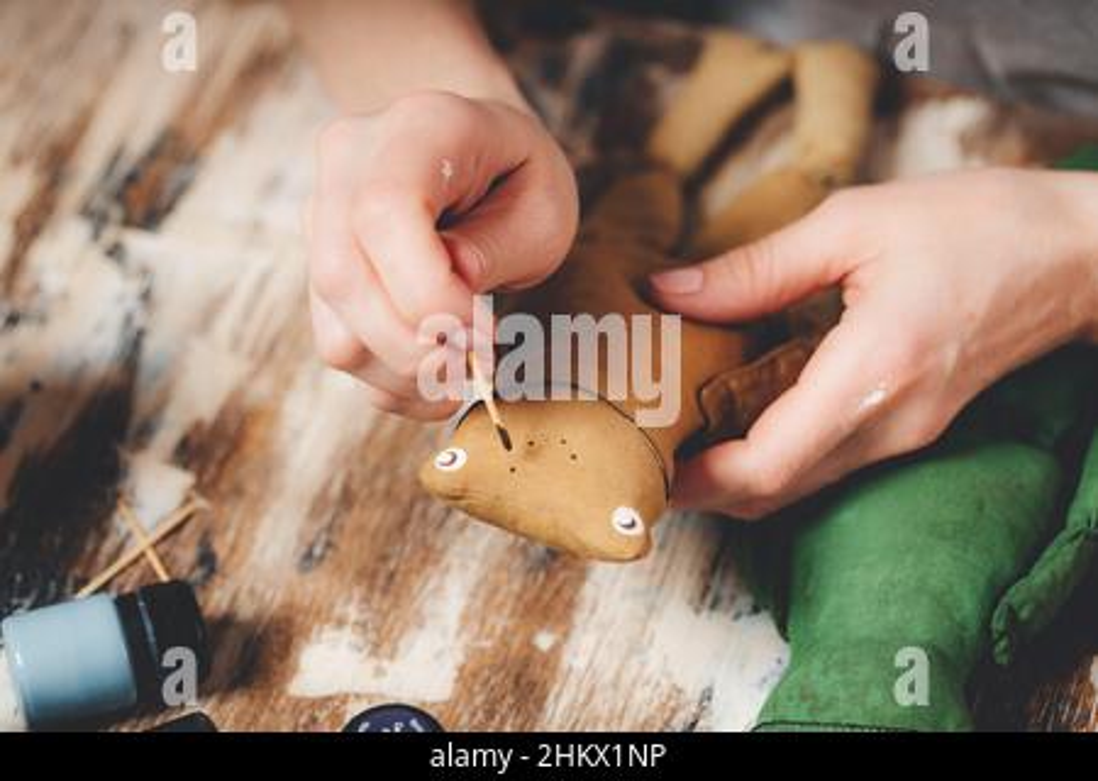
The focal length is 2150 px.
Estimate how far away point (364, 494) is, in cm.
72.6
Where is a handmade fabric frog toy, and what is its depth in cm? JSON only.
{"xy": [606, 274], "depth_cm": 68.8}
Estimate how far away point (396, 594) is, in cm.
70.4
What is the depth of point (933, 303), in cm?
67.3
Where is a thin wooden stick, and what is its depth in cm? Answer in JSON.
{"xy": [140, 550], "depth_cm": 70.9}
